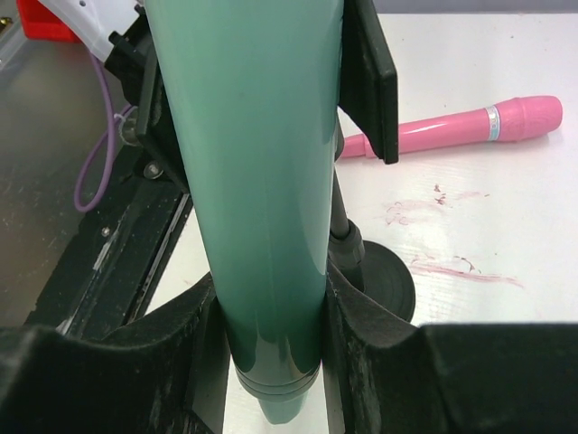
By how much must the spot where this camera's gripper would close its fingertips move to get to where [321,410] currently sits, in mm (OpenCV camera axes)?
(32, 150, 162)

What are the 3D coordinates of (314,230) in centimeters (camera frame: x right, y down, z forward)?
(0.6, 0.3, 8.8)

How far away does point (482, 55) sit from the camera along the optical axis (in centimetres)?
46.0

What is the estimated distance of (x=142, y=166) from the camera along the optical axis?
48.4 centimetres

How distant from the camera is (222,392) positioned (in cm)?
11.1

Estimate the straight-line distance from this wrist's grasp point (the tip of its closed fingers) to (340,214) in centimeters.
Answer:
6.7

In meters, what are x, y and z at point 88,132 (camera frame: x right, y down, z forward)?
(-0.316, -0.134, 0.545)

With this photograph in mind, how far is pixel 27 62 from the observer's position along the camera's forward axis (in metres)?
0.672

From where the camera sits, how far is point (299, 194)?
78 mm

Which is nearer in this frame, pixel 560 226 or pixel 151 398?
pixel 151 398

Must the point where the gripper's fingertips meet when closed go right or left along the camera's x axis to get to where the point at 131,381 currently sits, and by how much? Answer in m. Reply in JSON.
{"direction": "left", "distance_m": 0.017}

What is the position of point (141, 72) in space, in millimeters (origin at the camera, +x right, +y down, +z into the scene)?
(-163, -158, 382)

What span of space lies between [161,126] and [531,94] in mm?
479

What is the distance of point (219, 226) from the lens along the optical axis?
83 mm

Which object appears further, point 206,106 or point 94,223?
point 94,223

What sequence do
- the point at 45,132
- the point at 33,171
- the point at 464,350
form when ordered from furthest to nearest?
the point at 45,132 > the point at 33,171 > the point at 464,350

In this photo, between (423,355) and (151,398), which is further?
(151,398)

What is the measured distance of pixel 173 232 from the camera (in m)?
0.435

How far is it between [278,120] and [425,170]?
36.9 cm

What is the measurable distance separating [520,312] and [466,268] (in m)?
0.058

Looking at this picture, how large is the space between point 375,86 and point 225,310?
7.3 centimetres

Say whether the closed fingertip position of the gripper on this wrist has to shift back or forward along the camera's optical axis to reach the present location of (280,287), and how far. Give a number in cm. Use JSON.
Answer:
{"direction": "back", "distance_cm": 5.5}

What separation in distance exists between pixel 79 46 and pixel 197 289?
75.4 cm

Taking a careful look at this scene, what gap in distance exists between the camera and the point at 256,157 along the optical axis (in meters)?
0.070

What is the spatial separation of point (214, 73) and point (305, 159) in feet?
0.080

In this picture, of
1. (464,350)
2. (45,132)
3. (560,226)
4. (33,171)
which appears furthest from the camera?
(45,132)

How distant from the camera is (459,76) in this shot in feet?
1.483
